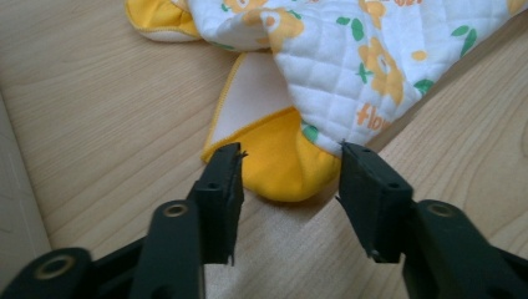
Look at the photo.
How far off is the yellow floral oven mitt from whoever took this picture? Around 0.107 m
